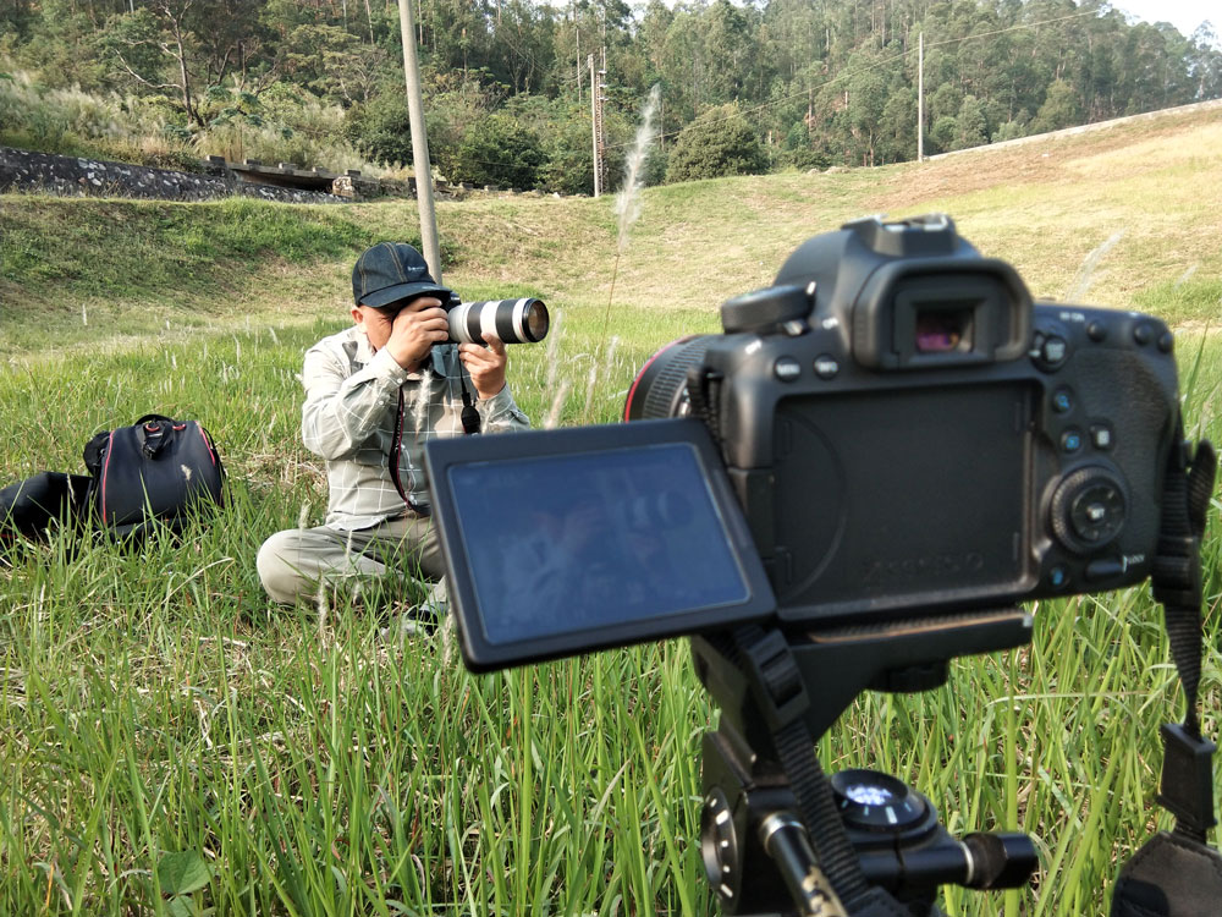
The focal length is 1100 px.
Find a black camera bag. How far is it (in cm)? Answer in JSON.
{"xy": [152, 475], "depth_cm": 310.4}
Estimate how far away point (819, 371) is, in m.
1.040
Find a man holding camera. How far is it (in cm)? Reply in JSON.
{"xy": [385, 433], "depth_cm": 305.1}
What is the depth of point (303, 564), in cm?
272.6
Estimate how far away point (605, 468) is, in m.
1.026
